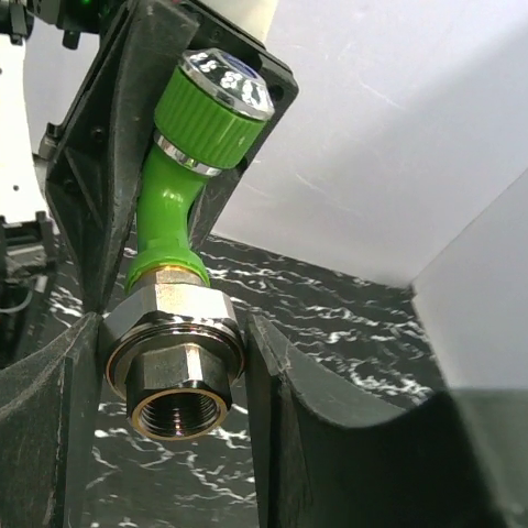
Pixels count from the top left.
Query: If a hook dragged the metal fitting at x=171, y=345 horizontally until it lined up with the picture's centre, would it move left or right?
Result: Right.
Query: Which way should the gripper drift, right or left, to steer clear of the metal fitting?
Result: Right.
